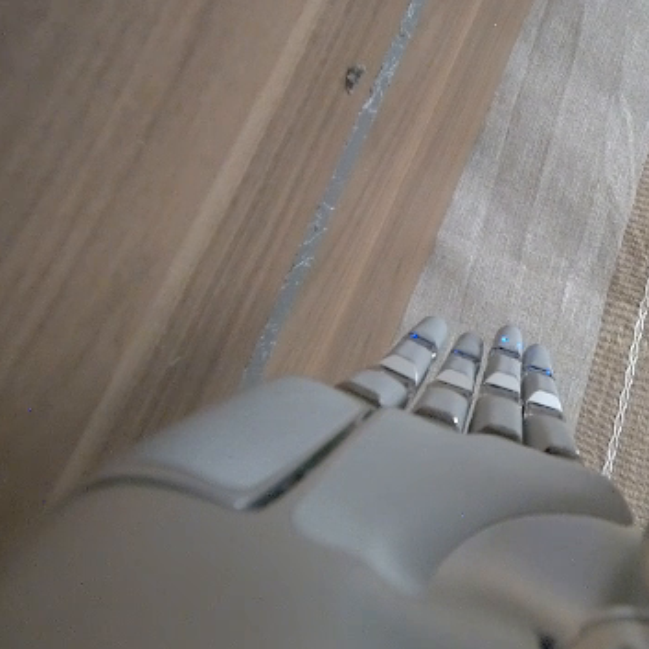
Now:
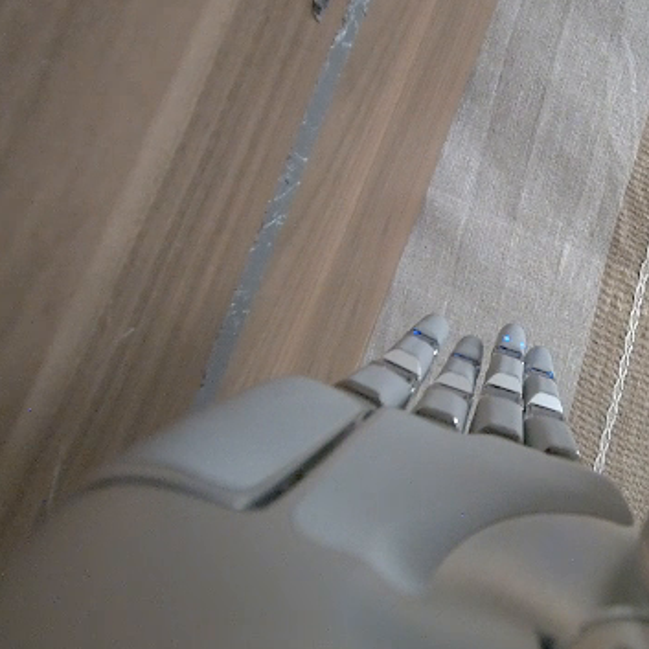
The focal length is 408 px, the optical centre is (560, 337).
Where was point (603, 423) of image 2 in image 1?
[605, 456]
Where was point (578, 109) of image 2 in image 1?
[579, 159]
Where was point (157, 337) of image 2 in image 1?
[198, 364]
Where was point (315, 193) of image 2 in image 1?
[338, 238]
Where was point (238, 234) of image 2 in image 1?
[271, 274]
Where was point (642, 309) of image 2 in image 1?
[642, 344]
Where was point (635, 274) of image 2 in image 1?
[634, 311]
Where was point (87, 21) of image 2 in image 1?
[175, 107]
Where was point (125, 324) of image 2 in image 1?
[175, 352]
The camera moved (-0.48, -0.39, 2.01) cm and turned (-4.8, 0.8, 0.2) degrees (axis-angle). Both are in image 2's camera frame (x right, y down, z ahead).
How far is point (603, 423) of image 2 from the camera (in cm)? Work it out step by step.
Same point in image 1: (605, 456)
Lens distortion: small, but non-square pixels can throw off triangulation
Depth by eye ≈ 52.3 cm
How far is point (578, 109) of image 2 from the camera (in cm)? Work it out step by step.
Same point in image 1: (579, 159)
Lens distortion: small, but non-square pixels can throw off triangulation
Depth by eye ≈ 51.9 cm
